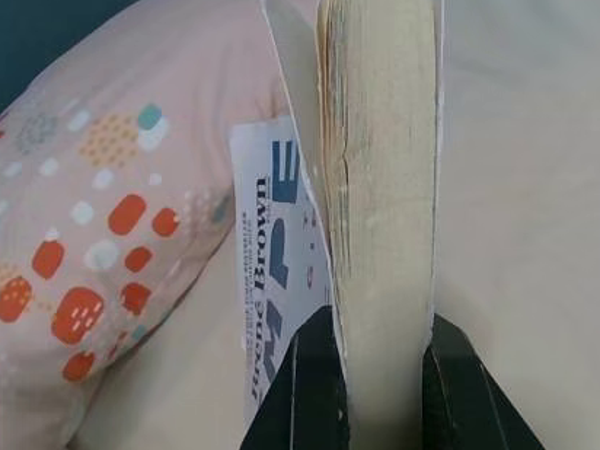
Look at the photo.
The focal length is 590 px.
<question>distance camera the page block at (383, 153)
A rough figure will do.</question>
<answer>8 centimeters</answer>
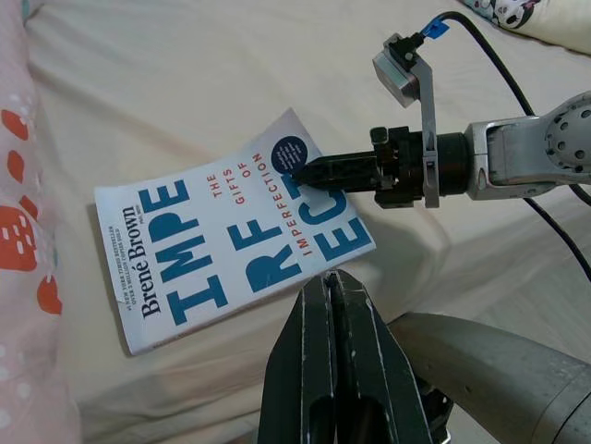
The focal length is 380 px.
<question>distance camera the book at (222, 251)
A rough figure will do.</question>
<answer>30 centimeters</answer>
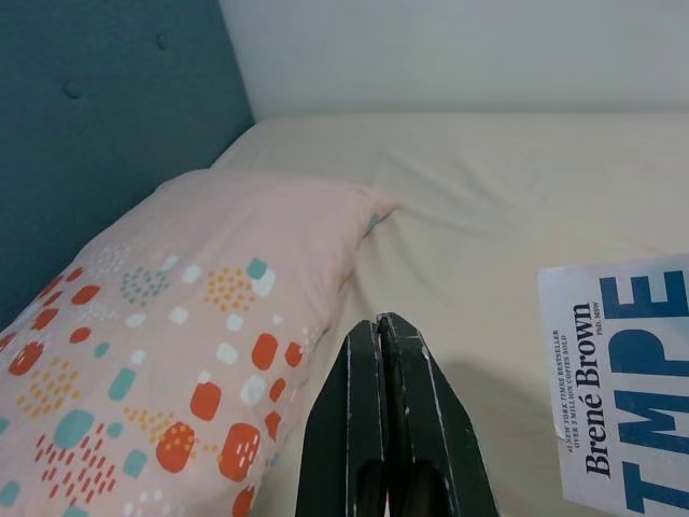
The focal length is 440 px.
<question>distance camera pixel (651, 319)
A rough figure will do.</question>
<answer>22 centimeters</answer>
